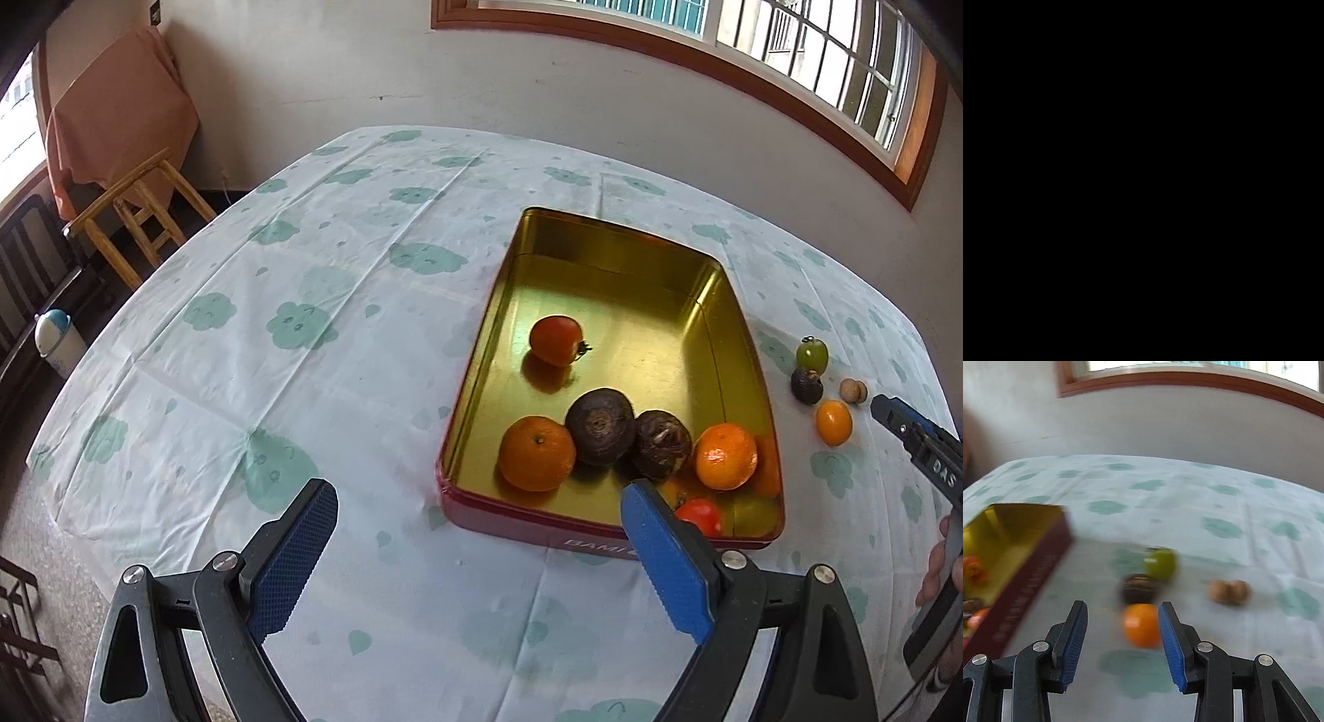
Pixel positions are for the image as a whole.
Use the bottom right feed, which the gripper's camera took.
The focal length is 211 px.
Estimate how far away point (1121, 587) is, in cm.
20.4
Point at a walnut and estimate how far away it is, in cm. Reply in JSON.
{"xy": [1225, 592], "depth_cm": 18.5}
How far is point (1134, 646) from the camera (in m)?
0.17
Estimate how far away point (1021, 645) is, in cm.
17.8
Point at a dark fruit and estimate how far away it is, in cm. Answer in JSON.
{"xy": [1139, 589], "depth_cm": 19.7}
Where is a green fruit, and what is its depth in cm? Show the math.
Pixel: (1160, 563)
Edge pixels: (1161, 547), (1161, 582)
Span in pixels = 582 - 547 = 35 px
Physical span ≈ 3.6 cm
Distance from the camera = focal length · physical span / span in pixels = 211 · 3.6 / 35 = 21.7 cm
